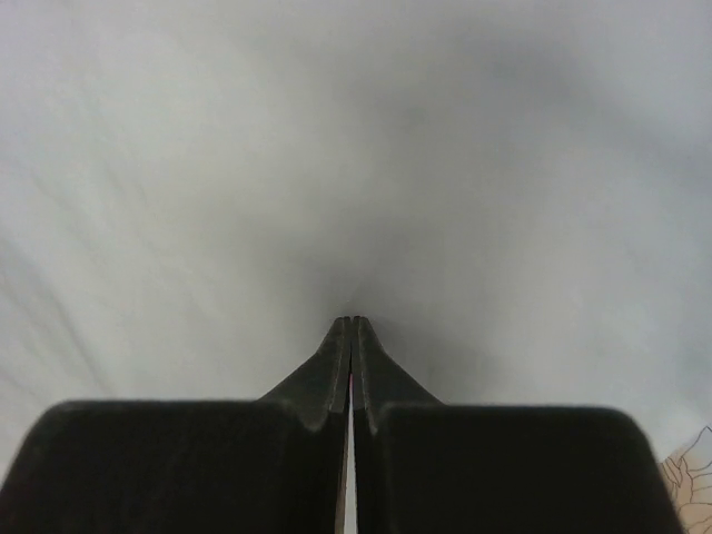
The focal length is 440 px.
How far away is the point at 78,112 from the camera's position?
0.489 feet

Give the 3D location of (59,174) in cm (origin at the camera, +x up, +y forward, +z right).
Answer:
(3.6, 16.1, -11.0)

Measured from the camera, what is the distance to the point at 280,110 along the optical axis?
0.131 metres

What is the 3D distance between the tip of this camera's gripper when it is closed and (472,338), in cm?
4.0

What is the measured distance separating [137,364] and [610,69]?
19.8 centimetres

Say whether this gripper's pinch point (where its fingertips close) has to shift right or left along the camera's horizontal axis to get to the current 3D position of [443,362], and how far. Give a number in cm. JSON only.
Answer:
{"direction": "right", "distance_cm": 3.1}

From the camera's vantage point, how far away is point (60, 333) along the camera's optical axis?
193 millimetres

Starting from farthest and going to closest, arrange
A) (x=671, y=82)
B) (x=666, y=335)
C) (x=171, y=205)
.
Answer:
(x=171, y=205)
(x=666, y=335)
(x=671, y=82)

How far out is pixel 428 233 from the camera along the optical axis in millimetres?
133

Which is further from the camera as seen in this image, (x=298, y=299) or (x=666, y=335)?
(x=298, y=299)

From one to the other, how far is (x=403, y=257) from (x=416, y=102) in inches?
1.81

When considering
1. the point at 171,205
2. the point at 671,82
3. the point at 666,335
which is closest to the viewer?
the point at 671,82

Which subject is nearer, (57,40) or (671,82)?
(671,82)

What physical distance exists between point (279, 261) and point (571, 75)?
0.334 ft

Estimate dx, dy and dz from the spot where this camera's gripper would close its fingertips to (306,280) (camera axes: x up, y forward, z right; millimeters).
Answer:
(16, 1, -16)

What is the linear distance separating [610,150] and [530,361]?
2.64 inches

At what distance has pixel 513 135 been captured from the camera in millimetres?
117

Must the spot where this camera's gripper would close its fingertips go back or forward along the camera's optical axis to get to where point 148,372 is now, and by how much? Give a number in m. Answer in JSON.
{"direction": "forward", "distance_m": 0.038}

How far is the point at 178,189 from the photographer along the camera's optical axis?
0.150 m

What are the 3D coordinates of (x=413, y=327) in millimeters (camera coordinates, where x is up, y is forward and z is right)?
(-19, 147, 19)

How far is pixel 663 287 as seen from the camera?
4.76 inches

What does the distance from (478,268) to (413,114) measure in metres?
0.050

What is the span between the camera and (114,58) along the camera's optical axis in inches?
5.45

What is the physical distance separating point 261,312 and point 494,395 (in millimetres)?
87

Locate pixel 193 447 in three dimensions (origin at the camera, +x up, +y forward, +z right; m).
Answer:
(-0.013, 0.032, -0.012)

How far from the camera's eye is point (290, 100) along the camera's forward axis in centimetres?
12.9

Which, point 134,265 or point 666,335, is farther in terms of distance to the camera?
point 134,265
